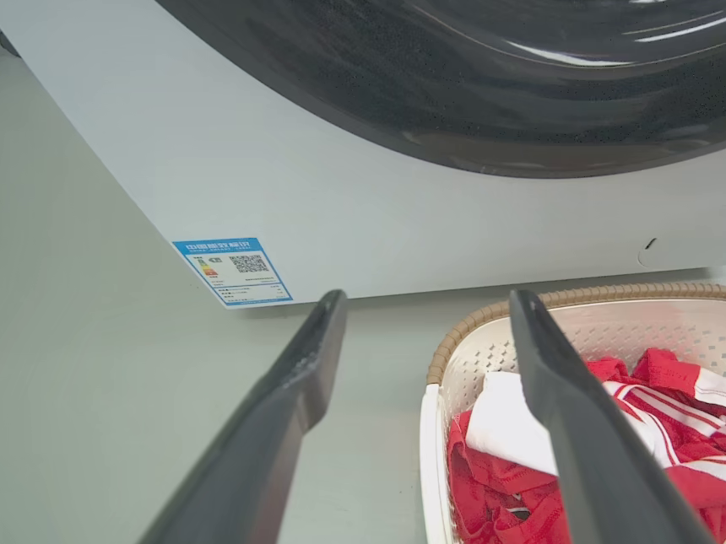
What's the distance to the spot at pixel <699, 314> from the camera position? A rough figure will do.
0.29 m
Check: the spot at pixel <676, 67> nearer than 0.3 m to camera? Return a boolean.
true
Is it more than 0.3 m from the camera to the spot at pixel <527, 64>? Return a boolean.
false
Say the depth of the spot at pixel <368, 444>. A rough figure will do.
0.39 m
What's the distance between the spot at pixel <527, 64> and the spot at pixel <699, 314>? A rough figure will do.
0.24 m
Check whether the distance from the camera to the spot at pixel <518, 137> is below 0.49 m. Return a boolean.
true
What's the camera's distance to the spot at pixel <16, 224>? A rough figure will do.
0.58 m
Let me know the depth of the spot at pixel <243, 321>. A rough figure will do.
0.49 m
